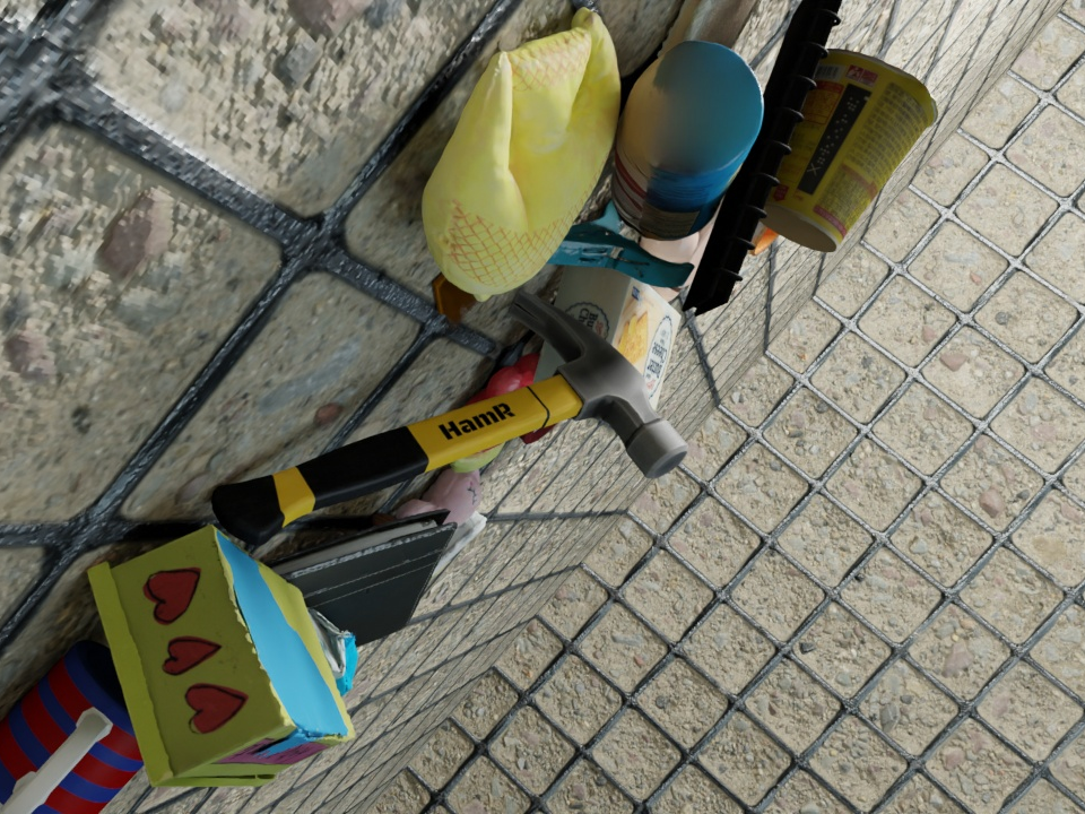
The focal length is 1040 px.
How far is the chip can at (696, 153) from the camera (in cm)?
64.5
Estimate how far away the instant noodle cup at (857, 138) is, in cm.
72.4
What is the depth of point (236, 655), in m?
0.580
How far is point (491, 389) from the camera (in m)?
0.847
